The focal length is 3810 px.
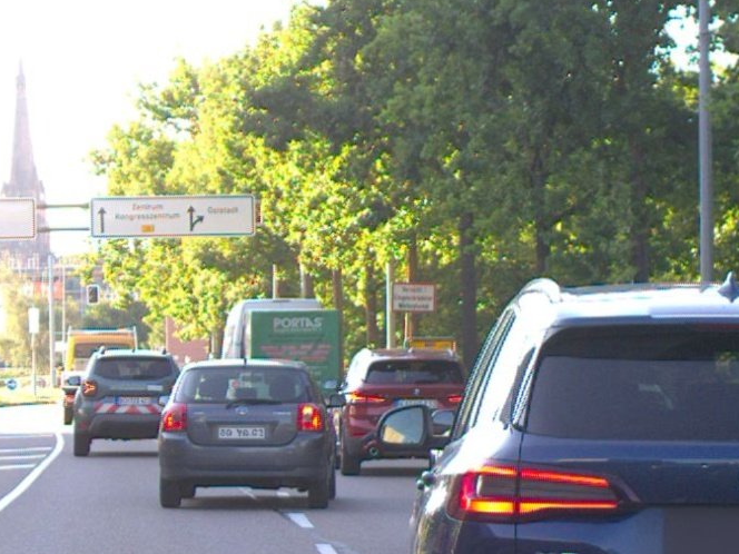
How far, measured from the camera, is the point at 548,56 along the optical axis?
162ft

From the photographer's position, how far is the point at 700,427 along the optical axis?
11002mm

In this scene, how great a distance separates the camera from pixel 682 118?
52.0 m

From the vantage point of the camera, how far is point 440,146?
226ft

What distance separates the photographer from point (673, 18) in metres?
49.4

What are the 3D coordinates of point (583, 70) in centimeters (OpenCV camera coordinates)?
(289, -277, 5193)

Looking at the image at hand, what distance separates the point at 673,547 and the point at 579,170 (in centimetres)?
5114

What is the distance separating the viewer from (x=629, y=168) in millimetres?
62997

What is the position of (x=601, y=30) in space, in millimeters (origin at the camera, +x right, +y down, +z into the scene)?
(3017, -3183, 49992)

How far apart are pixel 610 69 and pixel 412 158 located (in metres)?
24.0

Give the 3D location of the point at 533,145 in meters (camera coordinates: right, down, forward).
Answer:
(2.60, -2.08, 60.91)

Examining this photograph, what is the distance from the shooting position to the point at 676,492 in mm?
10659

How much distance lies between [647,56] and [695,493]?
40.7 m

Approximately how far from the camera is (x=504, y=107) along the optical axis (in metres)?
60.5

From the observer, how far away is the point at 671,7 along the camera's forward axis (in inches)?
1965
